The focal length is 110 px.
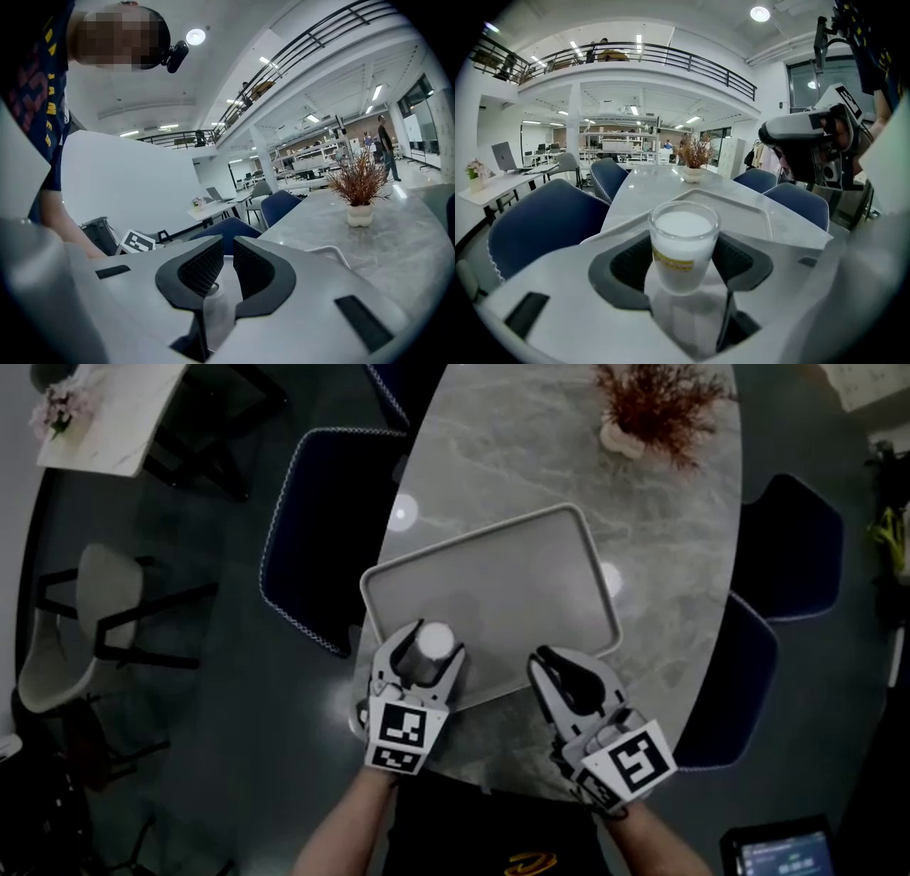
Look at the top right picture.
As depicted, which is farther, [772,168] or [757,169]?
[772,168]

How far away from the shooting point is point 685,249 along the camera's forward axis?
0.203 feet

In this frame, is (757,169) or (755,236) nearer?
(755,236)

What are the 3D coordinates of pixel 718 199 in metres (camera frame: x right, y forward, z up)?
(0.126, 0.363, -0.068)

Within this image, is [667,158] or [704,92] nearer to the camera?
[704,92]

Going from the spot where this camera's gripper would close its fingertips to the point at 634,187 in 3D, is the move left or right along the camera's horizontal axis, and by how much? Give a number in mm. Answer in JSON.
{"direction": "left", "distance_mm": 212}

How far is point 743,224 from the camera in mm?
243

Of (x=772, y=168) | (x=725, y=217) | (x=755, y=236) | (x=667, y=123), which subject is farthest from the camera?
(x=667, y=123)

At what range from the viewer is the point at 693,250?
0.062 m

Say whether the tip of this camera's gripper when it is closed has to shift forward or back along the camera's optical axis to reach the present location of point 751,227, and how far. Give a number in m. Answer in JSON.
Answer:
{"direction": "forward", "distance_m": 0.120}

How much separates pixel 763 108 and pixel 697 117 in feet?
8.553

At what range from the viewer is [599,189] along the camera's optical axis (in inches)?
16.47

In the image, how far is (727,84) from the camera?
2.485 metres

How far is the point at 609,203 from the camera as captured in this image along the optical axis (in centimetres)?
41.7

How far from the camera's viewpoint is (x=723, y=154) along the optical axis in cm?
431.4

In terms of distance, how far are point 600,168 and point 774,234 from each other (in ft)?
2.521

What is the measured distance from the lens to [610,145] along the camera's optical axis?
2.064 m

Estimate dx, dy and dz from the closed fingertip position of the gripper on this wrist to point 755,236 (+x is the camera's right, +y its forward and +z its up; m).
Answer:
(0.153, 0.087, -0.074)

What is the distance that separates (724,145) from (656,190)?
4478 mm

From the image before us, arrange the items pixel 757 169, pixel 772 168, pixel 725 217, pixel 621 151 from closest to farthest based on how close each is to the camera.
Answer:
pixel 725 217, pixel 757 169, pixel 621 151, pixel 772 168

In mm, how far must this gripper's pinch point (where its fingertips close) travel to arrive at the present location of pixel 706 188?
419

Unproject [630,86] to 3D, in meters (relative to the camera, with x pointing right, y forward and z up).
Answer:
(-1.481, 2.259, 2.635)

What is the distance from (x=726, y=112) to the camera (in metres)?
3.681

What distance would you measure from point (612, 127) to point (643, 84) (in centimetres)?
473.9

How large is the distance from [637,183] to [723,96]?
3283 millimetres

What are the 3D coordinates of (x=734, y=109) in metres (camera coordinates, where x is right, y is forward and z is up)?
(1.602, 2.801, 2.187)

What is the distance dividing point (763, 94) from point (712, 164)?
13.255ft
